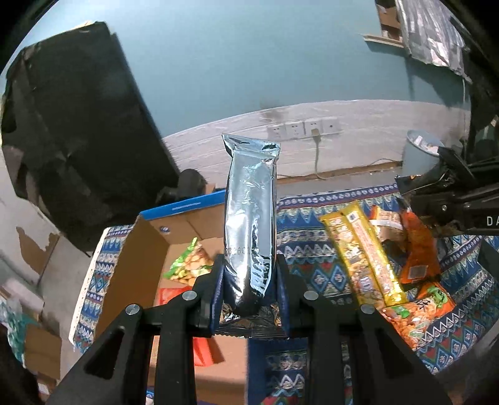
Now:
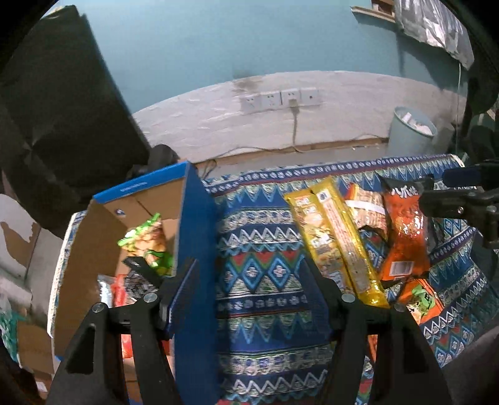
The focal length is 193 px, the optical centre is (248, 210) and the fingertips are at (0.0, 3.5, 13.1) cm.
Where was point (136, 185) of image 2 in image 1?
[188, 205]
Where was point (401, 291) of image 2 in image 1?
[418, 292]
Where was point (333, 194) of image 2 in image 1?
[360, 215]
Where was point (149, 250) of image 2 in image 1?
[202, 266]
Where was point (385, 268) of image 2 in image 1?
[404, 273]
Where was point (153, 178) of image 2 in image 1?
[207, 201]
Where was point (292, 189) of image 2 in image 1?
[325, 212]
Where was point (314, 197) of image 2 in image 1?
[345, 218]
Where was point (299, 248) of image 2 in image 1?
[334, 261]
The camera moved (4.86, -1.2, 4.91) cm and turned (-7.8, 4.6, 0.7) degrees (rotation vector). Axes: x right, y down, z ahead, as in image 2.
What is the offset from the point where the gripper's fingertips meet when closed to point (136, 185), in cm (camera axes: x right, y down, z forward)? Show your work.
Same point in image 1: (188, 205)
Lens distortion: too large to triangulate
Estimated depth ≈ 27.6 cm
Right of the camera ≈ -18.5 cm
Down from the camera ≈ -4.0 cm
Offset = (right, down, depth) − fingertips = (-18.5, -4.0, 27.6) − (0.0, 3.5, 13.1) = (-18.5, -7.5, 14.5) cm
Between the fingers? no
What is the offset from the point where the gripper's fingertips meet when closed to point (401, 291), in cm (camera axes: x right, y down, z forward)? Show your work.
Same point in image 1: (418, 292)
Lens distortion: too large to triangulate
Estimated depth ≈ 19.5 cm
Right of the camera ≈ 22.5 cm
Down from the camera ≈ 11.9 cm
Offset = (right, down, depth) − fingertips = (22.5, 11.9, 19.5) − (0.0, 3.5, 13.1) = (22.5, 8.4, 6.4) cm
Between the fingers? no
